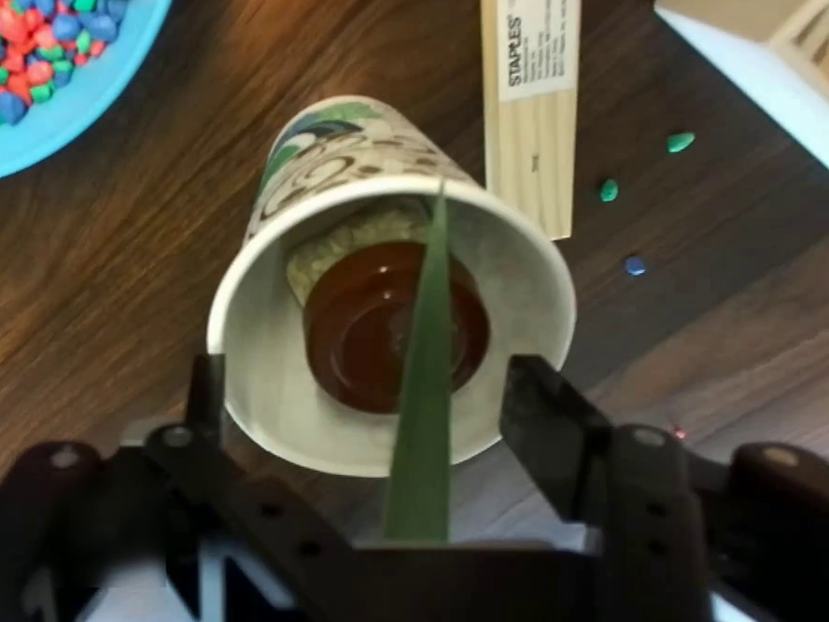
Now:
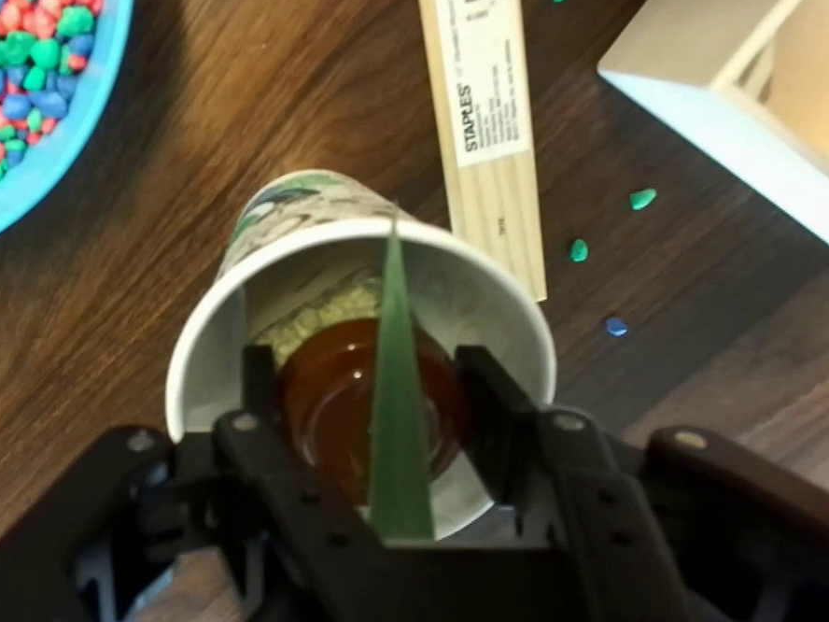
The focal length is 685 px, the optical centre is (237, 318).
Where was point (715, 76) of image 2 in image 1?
[774, 32]
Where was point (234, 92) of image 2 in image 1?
[280, 12]
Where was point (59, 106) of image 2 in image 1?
[109, 30]
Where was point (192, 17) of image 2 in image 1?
out of view
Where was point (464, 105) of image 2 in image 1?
[512, 37]
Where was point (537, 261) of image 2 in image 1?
[566, 200]
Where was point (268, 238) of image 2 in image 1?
[311, 181]
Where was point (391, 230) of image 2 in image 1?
[437, 191]
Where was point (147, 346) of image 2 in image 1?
[177, 261]
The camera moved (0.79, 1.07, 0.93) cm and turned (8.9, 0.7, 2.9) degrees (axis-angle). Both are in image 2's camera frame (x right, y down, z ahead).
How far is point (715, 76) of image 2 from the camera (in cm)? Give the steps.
Match in image 1: (774, 32)
Lens distortion: small
Corrected for the turn = (774, 32) rotated by (-8.9, -0.7, -2.9) degrees = (721, 128)
Parallax in y = 128 − 76 = 52 px
Pixels from centre = 128 − 318 = -190 px
Depth = (focal length × move down − pixels from centre × move ahead) ÷ parallax = (685 × 1.07 − (-190) × 0.93) ÷ 52 = (732.95 − (-176.7)) ÷ 52 = 909.65 ÷ 52 = 17.5 cm
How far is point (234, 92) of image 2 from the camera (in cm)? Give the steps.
Match in image 1: (280, 12)
Lens distortion: small
Corrected for the turn = (280, 12) rotated by (-8.9, -0.7, -2.9) degrees = (257, 131)
Parallax in y = 131 − 92 = 39 px
Pixels from centre = 131 − 318 = -187 px
Depth = (focal length × move down − pixels from centre × move ahead) ÷ parallax = (685 × 1.07 − (-187) × 0.93) ÷ 39 = (732.95 − (-173.91)) ÷ 39 = 906.86 ÷ 39 = 23.3 cm
